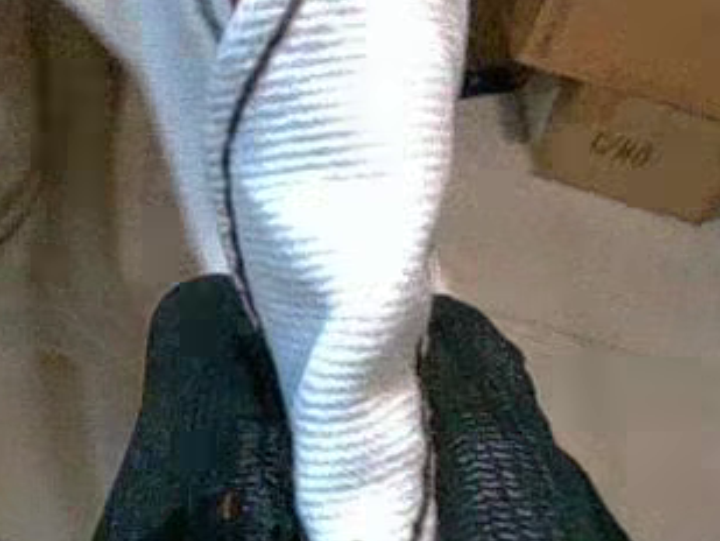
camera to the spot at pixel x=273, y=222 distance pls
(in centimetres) 6.6
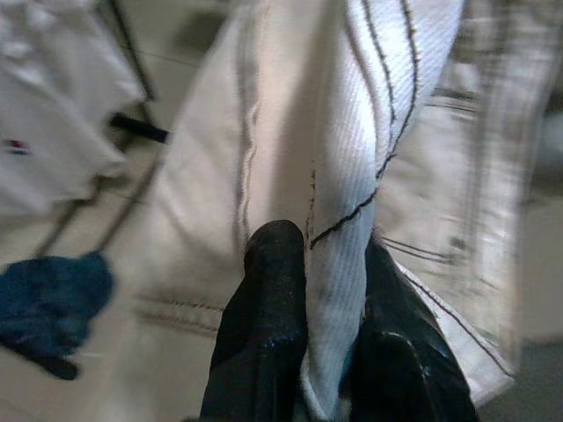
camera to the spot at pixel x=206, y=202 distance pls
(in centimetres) 11.9
